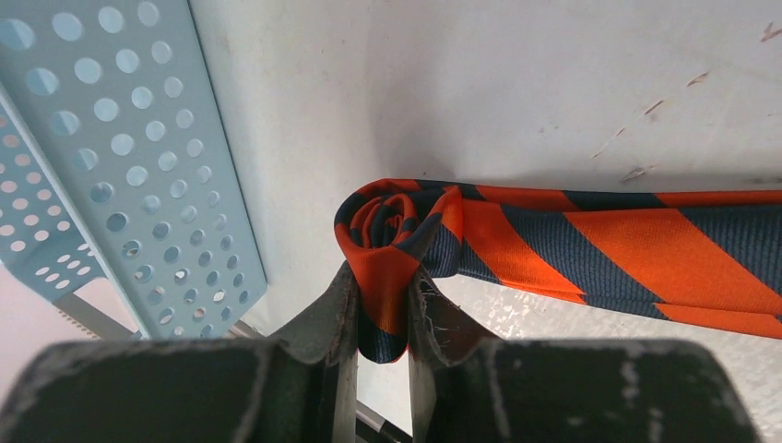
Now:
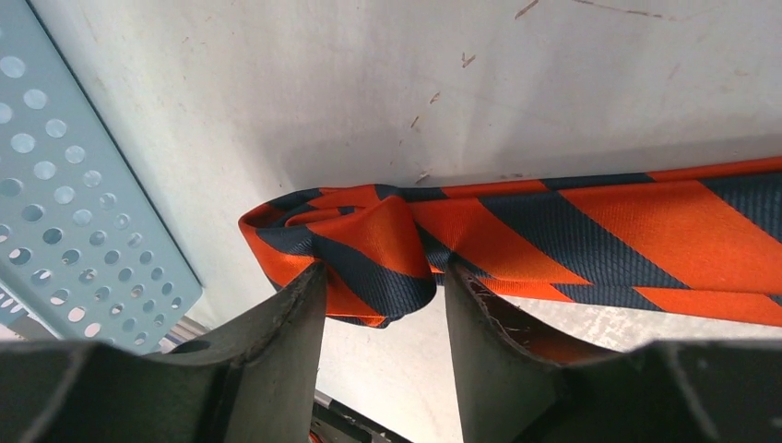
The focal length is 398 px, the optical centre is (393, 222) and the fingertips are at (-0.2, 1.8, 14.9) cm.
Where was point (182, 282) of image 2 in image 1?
[256, 290]
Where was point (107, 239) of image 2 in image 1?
[204, 238]
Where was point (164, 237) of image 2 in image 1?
[248, 238]
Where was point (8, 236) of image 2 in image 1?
[125, 227]
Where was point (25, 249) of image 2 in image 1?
[135, 242]
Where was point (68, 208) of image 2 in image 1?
[179, 202]
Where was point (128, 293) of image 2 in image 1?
[211, 296]
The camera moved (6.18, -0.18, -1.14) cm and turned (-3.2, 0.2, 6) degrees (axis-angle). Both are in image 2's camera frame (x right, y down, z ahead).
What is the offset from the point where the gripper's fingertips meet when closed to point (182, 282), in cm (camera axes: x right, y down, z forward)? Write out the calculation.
Match in image 1: (256, 290)
Lens distortion: small
With the camera's turn undone = (256, 290) rotated by (3.2, -0.2, -6) degrees = (262, 281)
Shift in x = 262 - 182 = 80 px
Pixels from centre = 262 - 393 = -131 px
Depth = (focal length · move right - pixels from centre · move ahead) / shift = (398 · 6.18 - (-131) · (-1.14)) / 80 = (2459.64 - 149.34) / 80 = 2310.3 / 80 = 28.9 cm
Right of the camera ≈ -15.5 cm
Down from the camera ≈ 4.4 cm
Offset = (right, down, depth) - fingertips = (-15.5, 4.4, 28.9) - (-0.2, 1.8, 14.9) = (-15.3, 2.6, 14.0) cm
If I closed now, would that point be between the fingertips? no
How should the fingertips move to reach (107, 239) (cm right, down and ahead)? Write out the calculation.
Match in image 1: (204, 238)
Lens distortion: small
With the camera's turn undone = (204, 238) rotated by (3.2, -0.2, -6) degrees = (204, 236)
Shift in x = 204 - 107 = 97 px
Pixels from centre = 204 - 393 = -189 px
Depth = (focal length · move right - pixels from centre · move ahead) / shift = (398 · 6.18 - (-189) · (-1.14)) / 97 = (2459.64 - 215.46) / 97 = 2244.18 / 97 = 23.1 cm
Right of the camera ≈ -16.8 cm
Down from the camera ≈ 1.0 cm
Offset = (right, down, depth) - fingertips = (-16.8, 1.0, 23.1) - (-0.2, 1.8, 14.9) = (-16.6, -0.8, 8.2) cm
If I closed now, would that point be between the fingertips? no
